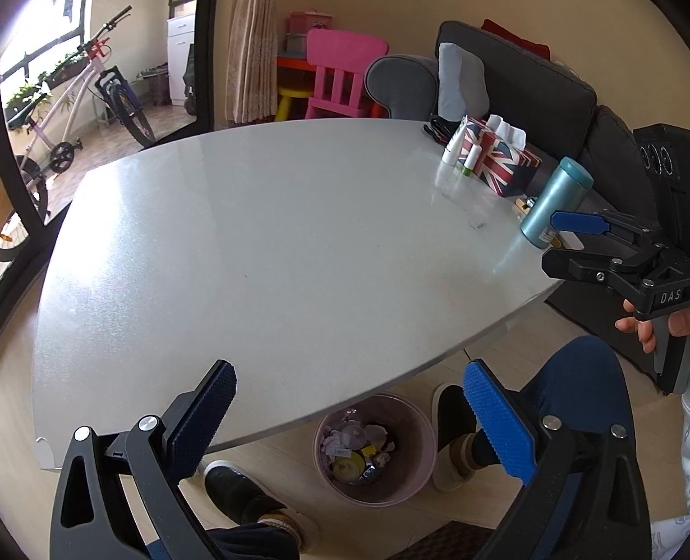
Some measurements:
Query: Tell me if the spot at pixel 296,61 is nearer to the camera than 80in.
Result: yes
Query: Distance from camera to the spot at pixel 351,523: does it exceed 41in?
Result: no
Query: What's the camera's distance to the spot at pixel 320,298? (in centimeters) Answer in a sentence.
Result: The spot at pixel 320,298 appears at a camera distance of 26.6cm.
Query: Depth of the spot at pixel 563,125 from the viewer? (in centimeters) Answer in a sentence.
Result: The spot at pixel 563,125 appears at a camera distance of 80.9cm.
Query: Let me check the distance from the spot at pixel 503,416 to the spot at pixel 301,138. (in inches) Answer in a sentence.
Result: The spot at pixel 503,416 and the spot at pixel 301,138 are 20.6in apart.
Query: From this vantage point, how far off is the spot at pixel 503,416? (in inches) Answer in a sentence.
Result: From where the picture was taken, the spot at pixel 503,416 is about 2.9in away.
